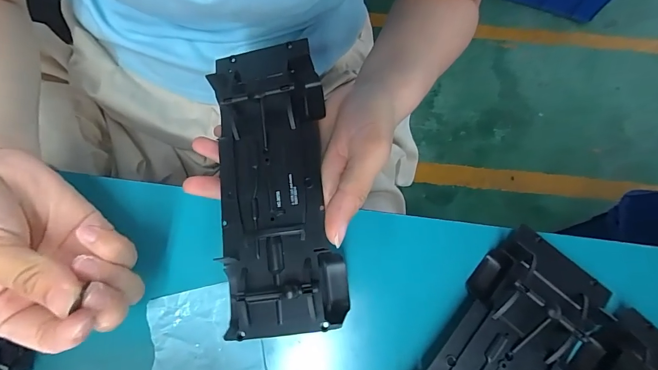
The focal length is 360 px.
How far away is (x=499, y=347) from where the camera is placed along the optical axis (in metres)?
0.22

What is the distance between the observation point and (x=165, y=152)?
472 mm

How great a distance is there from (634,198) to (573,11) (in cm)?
77.8

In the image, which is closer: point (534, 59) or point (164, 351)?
point (164, 351)

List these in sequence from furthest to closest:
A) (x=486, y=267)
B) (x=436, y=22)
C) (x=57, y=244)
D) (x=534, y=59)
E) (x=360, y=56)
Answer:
(x=534, y=59), (x=360, y=56), (x=436, y=22), (x=486, y=267), (x=57, y=244)

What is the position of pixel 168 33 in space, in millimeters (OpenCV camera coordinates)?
(-154, -146, 347)

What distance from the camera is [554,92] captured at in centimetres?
114.6

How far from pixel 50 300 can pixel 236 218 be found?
0.10m

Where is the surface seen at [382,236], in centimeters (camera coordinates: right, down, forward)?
(4.1, 4.0, 27.7)

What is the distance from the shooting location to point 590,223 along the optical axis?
0.82 metres

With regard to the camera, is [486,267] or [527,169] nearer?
[486,267]

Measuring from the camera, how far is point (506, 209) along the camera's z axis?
1.28 metres

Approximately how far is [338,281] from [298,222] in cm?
4.6

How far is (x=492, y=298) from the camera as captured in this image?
233mm

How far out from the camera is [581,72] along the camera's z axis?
1.17m

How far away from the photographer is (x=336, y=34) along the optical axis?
1.340ft

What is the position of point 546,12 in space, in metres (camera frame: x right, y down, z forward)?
(0.741, -0.588, 1.223)

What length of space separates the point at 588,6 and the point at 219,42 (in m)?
1.30

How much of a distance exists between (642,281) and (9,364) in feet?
2.02

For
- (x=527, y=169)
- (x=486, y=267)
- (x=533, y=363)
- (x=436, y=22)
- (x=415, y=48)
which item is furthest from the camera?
(x=527, y=169)

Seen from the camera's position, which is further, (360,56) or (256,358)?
(360,56)

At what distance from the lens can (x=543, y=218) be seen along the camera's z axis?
1.19 meters

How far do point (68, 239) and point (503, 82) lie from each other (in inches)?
48.38
